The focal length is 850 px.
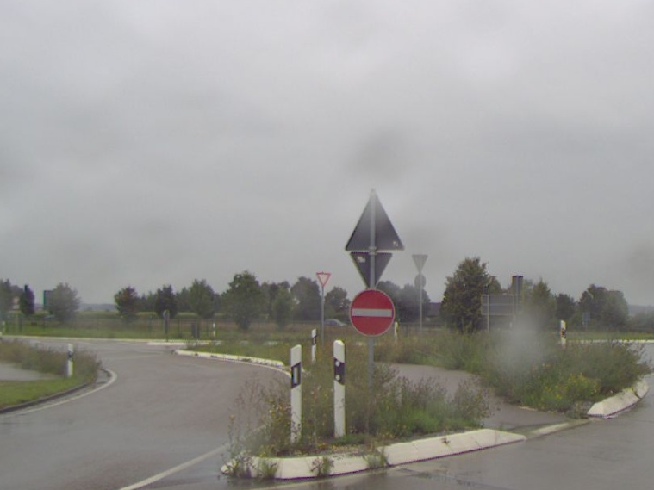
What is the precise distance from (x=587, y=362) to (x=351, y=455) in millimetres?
7070

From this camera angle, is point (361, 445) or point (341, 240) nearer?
point (361, 445)

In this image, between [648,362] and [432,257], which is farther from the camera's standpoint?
[648,362]

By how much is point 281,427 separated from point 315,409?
1.66 m

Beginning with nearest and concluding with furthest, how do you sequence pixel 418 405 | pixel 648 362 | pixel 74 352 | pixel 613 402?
pixel 418 405, pixel 613 402, pixel 648 362, pixel 74 352

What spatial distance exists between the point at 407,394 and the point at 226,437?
3795 millimetres

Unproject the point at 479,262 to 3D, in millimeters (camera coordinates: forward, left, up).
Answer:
(59692, -10905, -1159)

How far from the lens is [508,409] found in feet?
42.1

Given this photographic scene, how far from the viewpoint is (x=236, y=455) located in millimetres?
8563

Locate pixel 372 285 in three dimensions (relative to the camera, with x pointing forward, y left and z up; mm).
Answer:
(11078, -611, -510)

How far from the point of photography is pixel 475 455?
33.1 feet

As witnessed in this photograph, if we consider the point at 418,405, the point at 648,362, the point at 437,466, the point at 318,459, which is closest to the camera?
the point at 318,459

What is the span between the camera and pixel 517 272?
42.1 m

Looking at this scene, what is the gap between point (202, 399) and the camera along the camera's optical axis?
1605cm

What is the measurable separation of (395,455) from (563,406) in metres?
4.77

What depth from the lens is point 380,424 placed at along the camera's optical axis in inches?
416

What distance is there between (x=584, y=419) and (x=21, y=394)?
11604 millimetres

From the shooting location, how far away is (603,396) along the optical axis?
13.3 m

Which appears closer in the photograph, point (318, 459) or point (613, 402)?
point (318, 459)

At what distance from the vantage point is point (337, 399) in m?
10.6

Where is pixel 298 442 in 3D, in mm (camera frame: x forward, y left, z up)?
(9127, 305, -2052)

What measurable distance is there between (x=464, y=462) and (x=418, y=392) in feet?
5.68

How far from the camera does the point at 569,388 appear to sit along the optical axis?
13.2 meters
